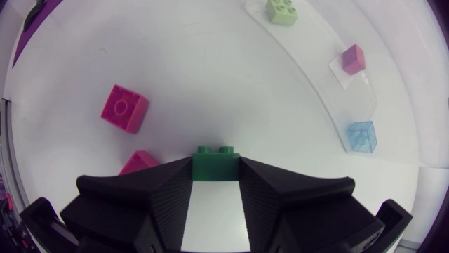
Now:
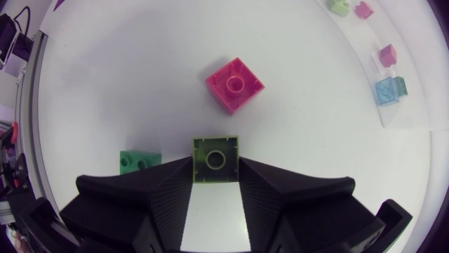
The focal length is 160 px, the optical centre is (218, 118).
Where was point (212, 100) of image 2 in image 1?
hidden
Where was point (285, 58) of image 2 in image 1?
[201, 122]
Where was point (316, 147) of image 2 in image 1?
hidden
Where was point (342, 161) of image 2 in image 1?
hidden
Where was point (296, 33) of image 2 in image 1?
[216, 79]
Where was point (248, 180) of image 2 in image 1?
on the gripper
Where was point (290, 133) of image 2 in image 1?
[214, 204]
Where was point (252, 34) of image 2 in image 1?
[161, 99]
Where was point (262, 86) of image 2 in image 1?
hidden
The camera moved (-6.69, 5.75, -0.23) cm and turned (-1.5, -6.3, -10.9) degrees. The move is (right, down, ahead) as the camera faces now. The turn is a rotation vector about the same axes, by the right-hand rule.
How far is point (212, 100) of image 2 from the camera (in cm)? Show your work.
Match in image 1: hidden, so can't triangulate
Estimated depth ~ 13.4 cm
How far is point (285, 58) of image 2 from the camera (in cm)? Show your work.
Match in image 1: (201, 122)
Lens distortion: too large to triangulate
Estimated depth ~ 14.1 cm
